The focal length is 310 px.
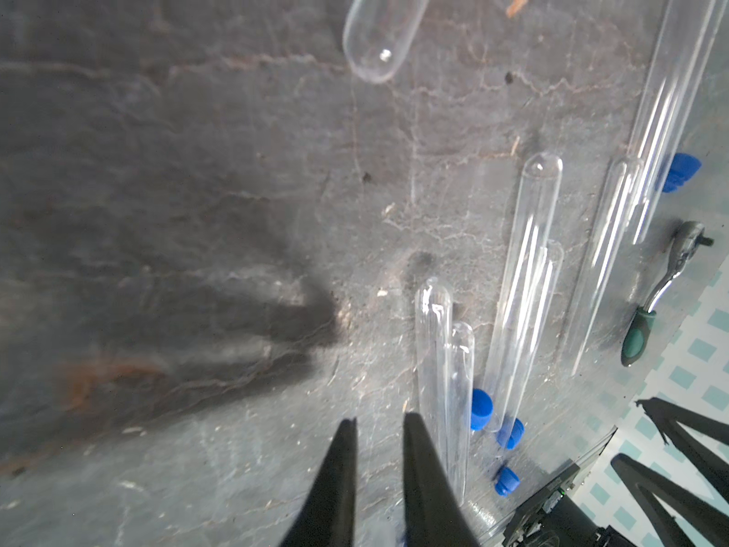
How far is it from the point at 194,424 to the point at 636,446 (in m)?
0.859

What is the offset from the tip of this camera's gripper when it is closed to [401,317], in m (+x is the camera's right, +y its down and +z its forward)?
(0.010, -0.033, 0.017)

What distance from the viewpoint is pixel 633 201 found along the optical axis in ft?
0.570

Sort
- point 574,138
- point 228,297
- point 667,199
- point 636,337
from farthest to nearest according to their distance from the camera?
point 636,337, point 667,199, point 574,138, point 228,297

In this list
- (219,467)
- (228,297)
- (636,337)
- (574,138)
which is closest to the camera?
(228,297)

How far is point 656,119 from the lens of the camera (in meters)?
0.149

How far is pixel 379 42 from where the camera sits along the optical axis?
68 millimetres

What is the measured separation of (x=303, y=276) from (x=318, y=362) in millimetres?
31

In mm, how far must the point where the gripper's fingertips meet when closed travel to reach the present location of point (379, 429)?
45

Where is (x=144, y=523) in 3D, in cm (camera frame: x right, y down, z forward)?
(-6.2, 6.7, 9.2)

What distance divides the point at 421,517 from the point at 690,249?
34.7cm

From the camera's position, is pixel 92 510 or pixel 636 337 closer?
pixel 92 510

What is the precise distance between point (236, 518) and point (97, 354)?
0.261 ft

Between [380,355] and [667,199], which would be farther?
[667,199]

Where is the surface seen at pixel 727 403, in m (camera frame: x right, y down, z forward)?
(0.642, 0.216, 0.519)

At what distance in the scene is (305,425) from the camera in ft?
0.362

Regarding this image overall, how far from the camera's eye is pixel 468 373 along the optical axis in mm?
160

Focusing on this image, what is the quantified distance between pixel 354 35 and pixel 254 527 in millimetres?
153

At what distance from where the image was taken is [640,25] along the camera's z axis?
11.6 cm

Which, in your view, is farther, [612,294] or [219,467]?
[612,294]

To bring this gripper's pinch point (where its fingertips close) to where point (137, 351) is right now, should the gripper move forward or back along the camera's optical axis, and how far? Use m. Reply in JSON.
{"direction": "back", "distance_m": 0.026}

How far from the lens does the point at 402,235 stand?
0.097m

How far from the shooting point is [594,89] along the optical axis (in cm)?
11.7

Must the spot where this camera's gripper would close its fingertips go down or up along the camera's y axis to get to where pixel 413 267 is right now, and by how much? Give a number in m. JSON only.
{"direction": "up", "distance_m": 0.050}

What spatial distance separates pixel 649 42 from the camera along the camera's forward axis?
0.404 feet

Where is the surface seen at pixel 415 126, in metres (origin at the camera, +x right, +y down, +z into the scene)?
(0.014, -0.038, 0.083)

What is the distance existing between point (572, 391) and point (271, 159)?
0.352 metres
